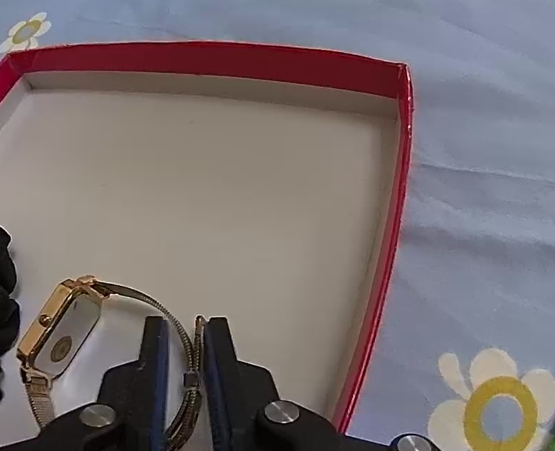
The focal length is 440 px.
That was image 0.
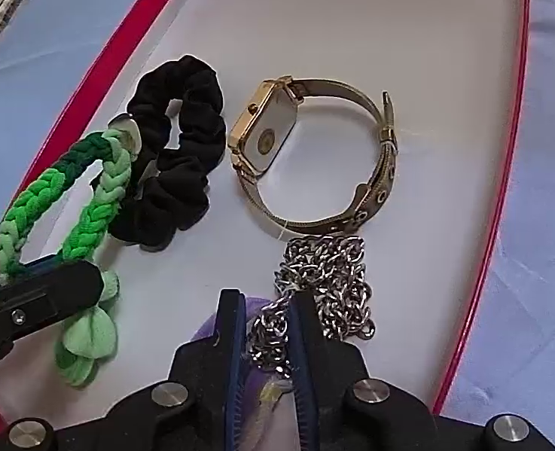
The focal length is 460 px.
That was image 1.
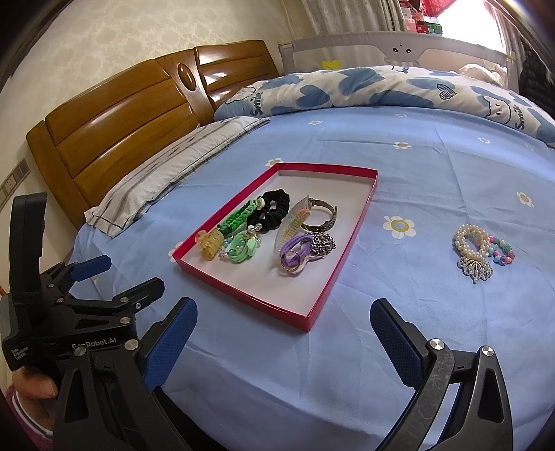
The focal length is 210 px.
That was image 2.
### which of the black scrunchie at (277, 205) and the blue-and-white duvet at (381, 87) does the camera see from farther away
blue-and-white duvet

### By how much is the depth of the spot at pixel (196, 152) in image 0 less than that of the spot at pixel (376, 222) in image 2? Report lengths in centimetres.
9.8

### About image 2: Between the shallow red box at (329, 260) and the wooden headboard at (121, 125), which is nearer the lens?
shallow red box

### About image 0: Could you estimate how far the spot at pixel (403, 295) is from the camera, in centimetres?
13.6

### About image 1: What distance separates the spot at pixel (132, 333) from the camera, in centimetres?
17.7

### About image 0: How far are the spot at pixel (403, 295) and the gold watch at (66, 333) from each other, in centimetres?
10.9

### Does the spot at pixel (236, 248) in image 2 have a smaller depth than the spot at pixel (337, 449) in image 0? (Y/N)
N.

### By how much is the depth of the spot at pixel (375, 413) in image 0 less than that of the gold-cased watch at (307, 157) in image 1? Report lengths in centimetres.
5.6

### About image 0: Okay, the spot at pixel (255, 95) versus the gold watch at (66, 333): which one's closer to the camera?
gold watch at (66, 333)

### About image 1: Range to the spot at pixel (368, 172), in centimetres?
16.0

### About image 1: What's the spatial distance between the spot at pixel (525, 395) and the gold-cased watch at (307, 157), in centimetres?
11.3

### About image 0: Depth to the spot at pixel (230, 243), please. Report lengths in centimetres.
15.2

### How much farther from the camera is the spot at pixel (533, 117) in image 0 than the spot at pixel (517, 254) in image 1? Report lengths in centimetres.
3.5

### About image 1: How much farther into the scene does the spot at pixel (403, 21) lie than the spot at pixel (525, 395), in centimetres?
7.1

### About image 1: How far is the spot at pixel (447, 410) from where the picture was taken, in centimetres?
11.7

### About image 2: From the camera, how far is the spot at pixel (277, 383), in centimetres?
15.1

